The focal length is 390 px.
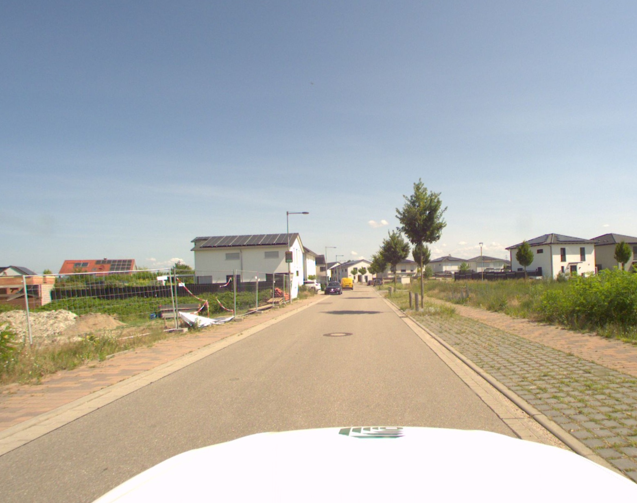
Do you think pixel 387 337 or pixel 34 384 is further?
pixel 387 337

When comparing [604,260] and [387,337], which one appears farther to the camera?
[604,260]

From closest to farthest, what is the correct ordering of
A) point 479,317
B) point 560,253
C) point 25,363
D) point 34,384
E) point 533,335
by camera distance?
point 34,384, point 25,363, point 533,335, point 479,317, point 560,253

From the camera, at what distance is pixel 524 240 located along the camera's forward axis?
160 ft

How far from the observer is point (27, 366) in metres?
7.30

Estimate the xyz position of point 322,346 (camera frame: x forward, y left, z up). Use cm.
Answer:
(909, -14, -218)

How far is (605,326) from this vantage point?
324 inches

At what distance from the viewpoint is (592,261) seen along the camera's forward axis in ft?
200

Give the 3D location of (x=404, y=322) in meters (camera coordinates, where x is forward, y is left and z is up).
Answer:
(13.51, -3.06, -2.48)

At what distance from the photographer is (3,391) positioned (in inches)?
238

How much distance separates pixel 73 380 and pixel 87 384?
405 millimetres

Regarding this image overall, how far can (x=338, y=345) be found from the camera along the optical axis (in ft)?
30.3

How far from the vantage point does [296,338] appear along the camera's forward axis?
34.8ft

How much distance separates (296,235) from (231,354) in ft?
135

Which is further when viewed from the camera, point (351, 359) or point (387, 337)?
point (387, 337)

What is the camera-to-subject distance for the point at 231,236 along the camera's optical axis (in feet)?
165

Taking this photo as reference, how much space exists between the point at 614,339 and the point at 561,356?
204 centimetres

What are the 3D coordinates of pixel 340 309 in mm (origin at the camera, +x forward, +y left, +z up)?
(20926, -1248, -3047)

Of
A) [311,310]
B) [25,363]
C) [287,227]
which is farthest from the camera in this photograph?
[287,227]

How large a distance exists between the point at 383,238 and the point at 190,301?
797 inches

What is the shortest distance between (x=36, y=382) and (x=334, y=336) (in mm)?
6317

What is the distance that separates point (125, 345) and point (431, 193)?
45.9ft

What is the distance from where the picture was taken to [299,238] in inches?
2033
